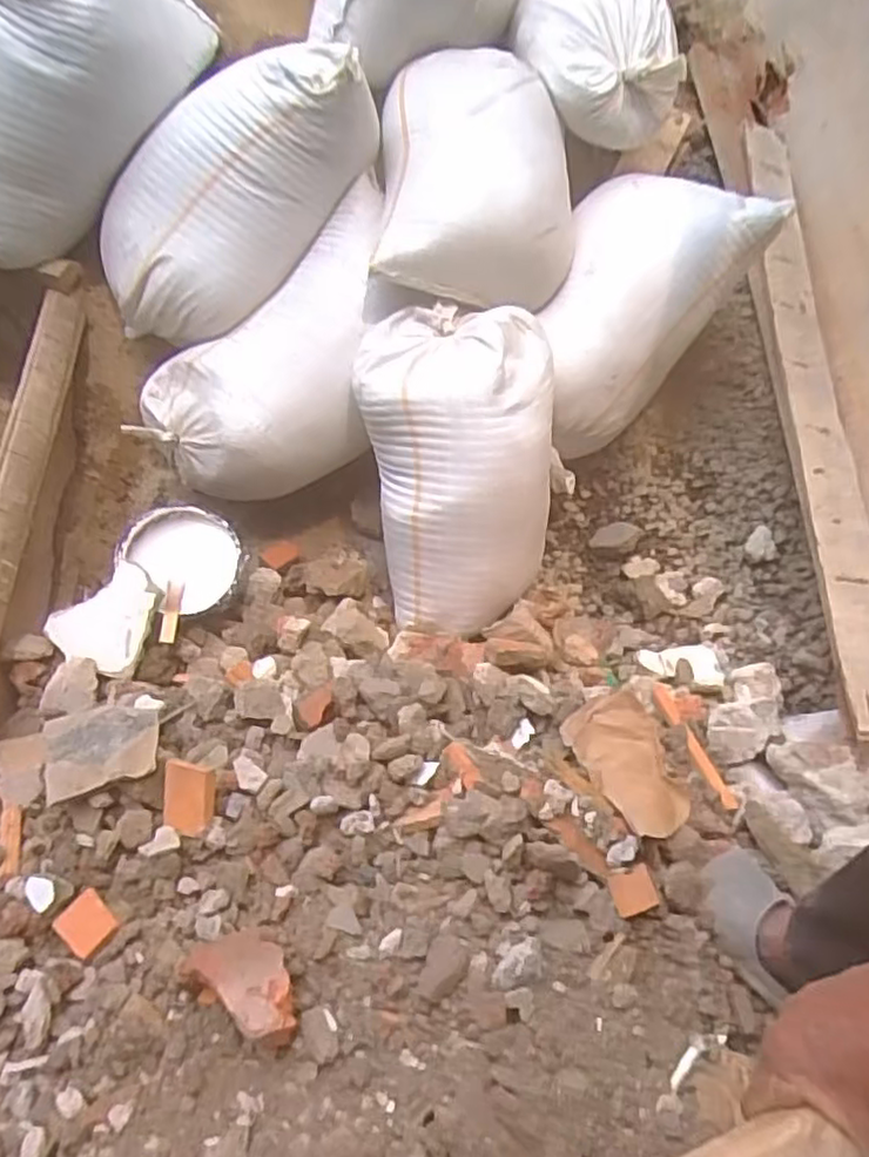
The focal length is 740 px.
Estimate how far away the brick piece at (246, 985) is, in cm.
72.7
